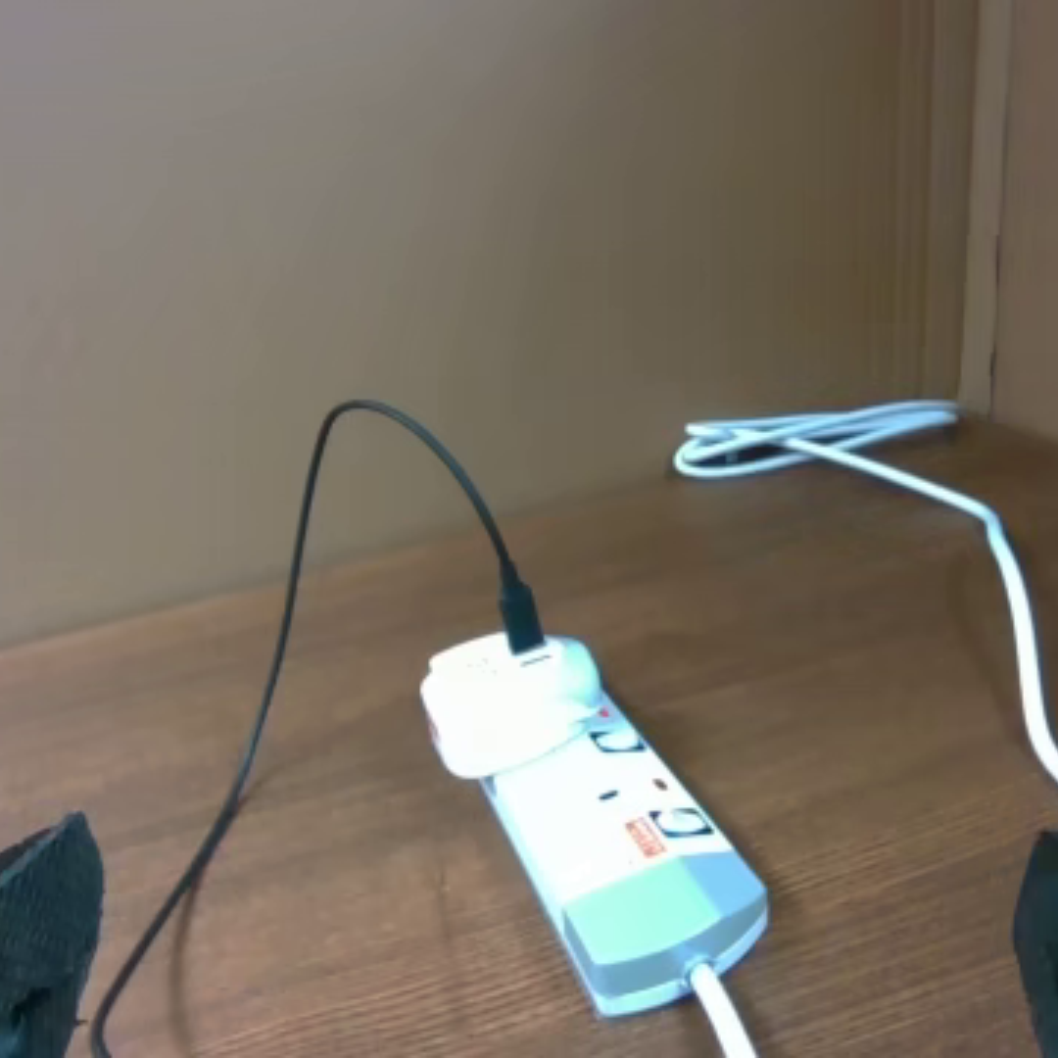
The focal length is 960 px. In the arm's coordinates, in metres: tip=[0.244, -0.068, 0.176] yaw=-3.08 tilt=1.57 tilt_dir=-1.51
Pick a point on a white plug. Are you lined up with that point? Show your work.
White plug: pixel (512, 703)
Spot straight below the gripper: below the picture
Offset right in the picture ≈ -0.037 m
Offset up in the picture ≈ 0.233 m
Picture right, in the arm's axes = (cos(yaw), sin(yaw)) = (cos(-3.08), sin(-3.08)) = (-0.998, -0.062)
Picture up, in the arm's axes = (-sin(yaw), cos(yaw)) = (0.062, -0.998)
Move = offset right × picture right + offset up × picture up = -0.037 × (-0.998, -0.062) + 0.233 × (0.062, -0.998) = (0.051, -0.230) m
Goal = tip + move = (0.244, -0.068) + (0.051, -0.230) = (0.295, -0.298) m
Length of the move = √(0.051² + (-0.230)²) = 0.236 m
Lined up (within 0.02 m)? 0.236 ≥ 0.02, so no
